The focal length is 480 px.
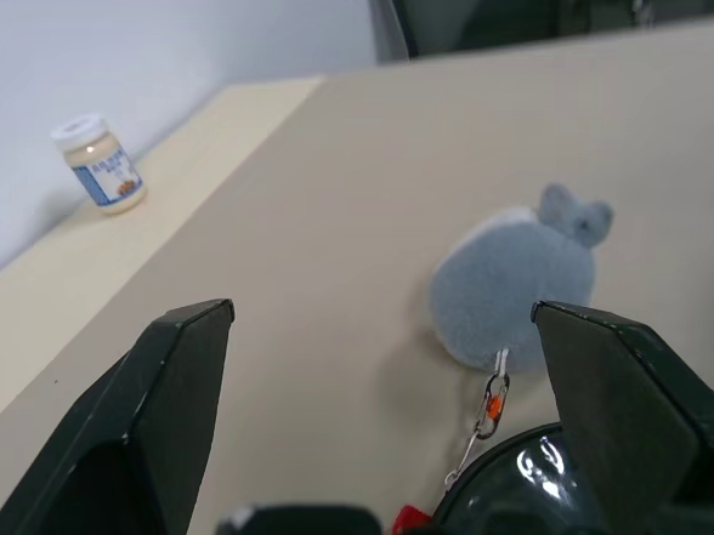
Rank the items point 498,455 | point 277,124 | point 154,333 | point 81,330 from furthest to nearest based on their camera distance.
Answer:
point 277,124 → point 81,330 → point 498,455 → point 154,333

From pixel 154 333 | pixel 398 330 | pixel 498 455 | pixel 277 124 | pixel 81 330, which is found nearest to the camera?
pixel 154 333

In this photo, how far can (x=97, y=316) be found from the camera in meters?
0.384

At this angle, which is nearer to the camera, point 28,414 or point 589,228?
point 589,228

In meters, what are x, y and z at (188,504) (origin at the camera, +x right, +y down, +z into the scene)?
(-0.026, 0.037, 0.073)

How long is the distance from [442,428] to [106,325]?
280 millimetres

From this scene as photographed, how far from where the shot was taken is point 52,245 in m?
0.516

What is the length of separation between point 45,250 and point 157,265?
188mm

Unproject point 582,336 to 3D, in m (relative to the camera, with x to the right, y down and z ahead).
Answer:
(0.040, 0.012, 0.086)

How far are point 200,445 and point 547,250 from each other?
0.583 feet

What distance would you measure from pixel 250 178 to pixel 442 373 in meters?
0.331

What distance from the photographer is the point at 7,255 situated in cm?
52.4

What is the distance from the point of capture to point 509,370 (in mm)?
230

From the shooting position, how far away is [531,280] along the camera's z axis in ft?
0.704

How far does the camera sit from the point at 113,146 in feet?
1.601

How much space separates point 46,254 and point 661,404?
577mm

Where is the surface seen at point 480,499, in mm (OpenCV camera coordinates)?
(48, 91, 187)

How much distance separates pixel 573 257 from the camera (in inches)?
8.39

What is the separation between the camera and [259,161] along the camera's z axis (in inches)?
20.80

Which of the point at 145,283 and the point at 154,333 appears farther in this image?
the point at 145,283

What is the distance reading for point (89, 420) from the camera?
60 millimetres

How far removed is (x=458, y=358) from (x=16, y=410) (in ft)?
1.006

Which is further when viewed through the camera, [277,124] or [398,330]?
[277,124]
